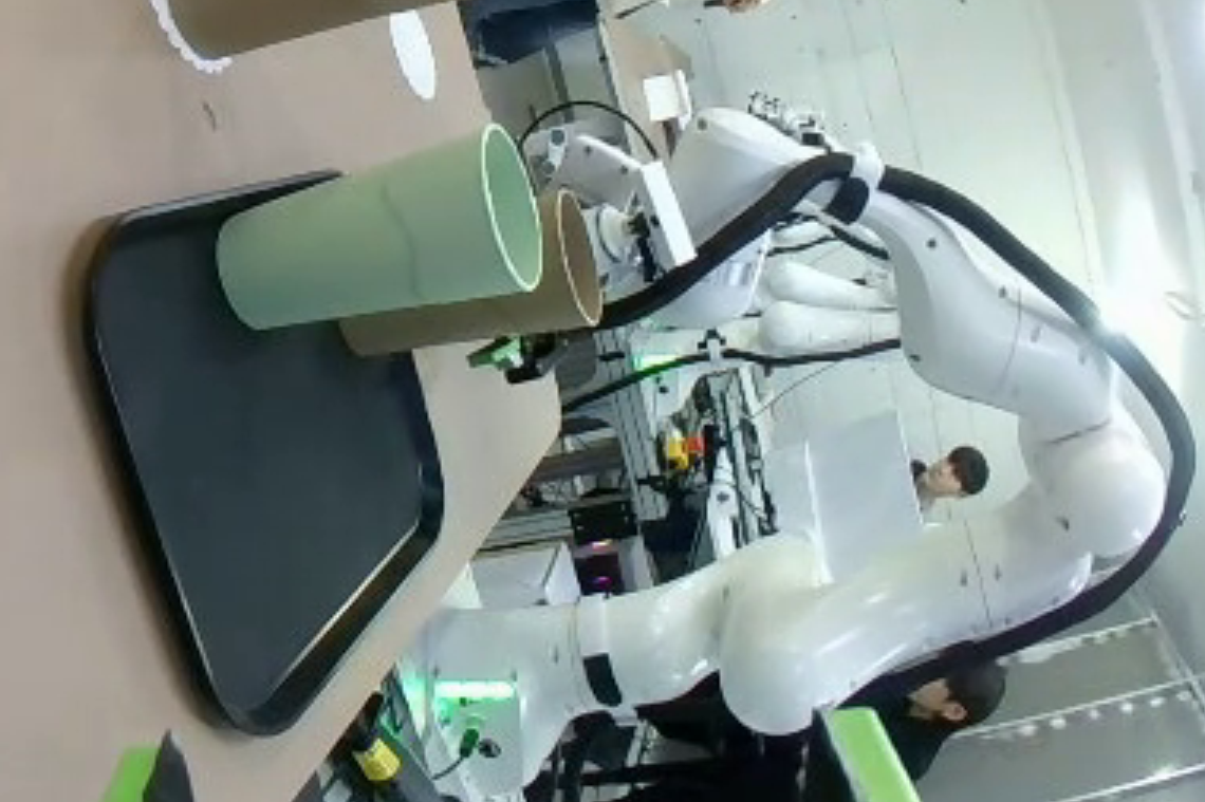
- the mint cup located at (420, 229) major axis length: 171 mm
- the mint cup located at (420, 229) - width: 70 mm
- the black tray z distance from camera: 619 mm
- depth of the mint cup located at (420, 229): 553 mm
